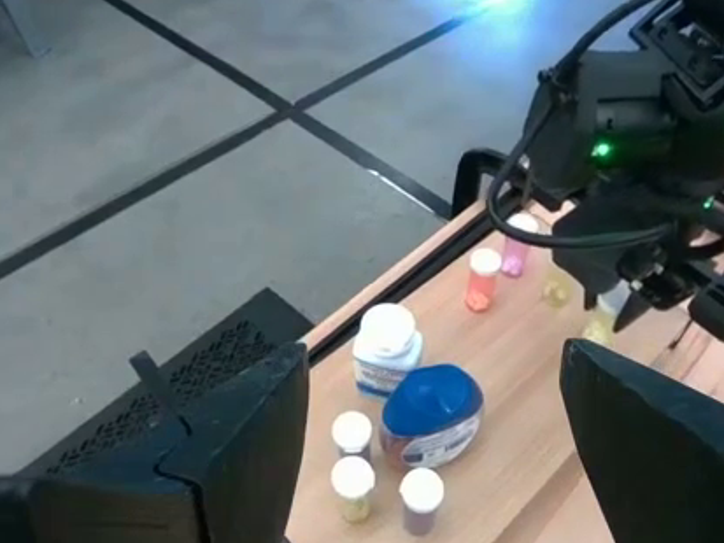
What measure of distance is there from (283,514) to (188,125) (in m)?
2.35

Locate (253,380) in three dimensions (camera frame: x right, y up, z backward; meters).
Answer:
(-0.016, -0.017, -0.087)

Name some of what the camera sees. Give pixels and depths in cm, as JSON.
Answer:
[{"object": "rounded blue bottle", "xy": [428, 407], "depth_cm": 36.7}]

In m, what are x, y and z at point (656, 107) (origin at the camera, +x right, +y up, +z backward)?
(0.163, 0.091, -0.306)

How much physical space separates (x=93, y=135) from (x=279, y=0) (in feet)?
4.19

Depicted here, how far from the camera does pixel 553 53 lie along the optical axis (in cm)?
252.6

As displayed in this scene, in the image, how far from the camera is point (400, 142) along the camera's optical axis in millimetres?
2139

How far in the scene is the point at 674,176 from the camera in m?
0.34

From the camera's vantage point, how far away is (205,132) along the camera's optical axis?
2.22 meters

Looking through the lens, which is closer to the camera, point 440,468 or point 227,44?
point 440,468

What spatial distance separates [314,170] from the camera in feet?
6.72

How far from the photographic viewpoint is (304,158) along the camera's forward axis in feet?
6.87

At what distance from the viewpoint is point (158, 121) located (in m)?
2.28

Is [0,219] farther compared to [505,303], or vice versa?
[0,219]

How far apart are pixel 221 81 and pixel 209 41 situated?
0.37m

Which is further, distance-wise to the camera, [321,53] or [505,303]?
[321,53]

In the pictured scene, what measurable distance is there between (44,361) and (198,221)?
619 mm

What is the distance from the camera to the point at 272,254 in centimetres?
179.0
